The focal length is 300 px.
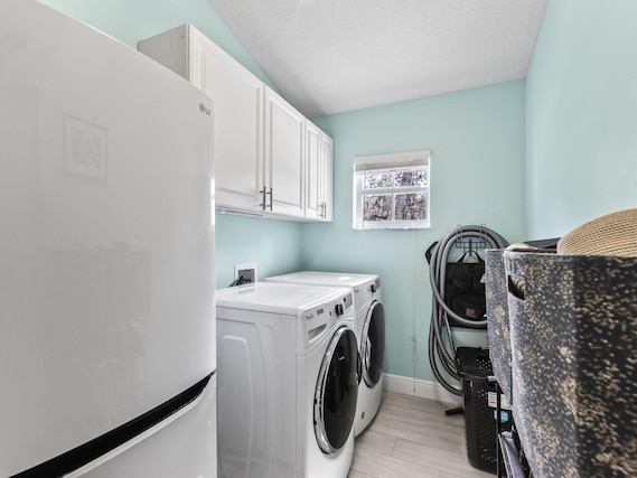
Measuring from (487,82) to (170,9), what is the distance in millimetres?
2256

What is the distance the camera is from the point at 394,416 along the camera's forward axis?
2.26m

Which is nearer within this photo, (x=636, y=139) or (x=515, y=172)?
(x=636, y=139)

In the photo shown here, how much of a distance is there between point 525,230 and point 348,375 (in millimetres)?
1754

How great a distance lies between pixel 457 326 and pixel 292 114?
208 centimetres

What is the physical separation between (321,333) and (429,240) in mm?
1593

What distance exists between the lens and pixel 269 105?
1.83 m

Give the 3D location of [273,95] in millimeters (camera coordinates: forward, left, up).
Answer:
(1872, 288, 910)

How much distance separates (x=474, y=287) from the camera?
90.8 inches

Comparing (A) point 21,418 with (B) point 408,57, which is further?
(B) point 408,57

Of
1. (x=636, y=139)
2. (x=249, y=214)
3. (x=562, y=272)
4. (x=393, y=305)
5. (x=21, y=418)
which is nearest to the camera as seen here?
(x=562, y=272)

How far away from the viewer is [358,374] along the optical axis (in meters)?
1.78

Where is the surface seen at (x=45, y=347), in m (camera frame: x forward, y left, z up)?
(0.50, 0.49, -0.19)

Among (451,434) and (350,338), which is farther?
(451,434)

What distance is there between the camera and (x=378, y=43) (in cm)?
195

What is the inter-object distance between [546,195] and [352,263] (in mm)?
1552

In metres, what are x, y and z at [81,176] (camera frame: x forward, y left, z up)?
(0.56, 0.47, 0.12)

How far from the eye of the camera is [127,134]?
0.64 m

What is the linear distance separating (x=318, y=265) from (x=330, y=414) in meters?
1.67

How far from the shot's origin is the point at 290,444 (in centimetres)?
121

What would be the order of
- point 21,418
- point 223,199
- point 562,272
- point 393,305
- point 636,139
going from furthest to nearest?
point 393,305, point 223,199, point 636,139, point 21,418, point 562,272

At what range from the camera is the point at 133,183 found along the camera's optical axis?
0.66 m

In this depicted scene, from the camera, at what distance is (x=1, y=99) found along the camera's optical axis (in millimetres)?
457
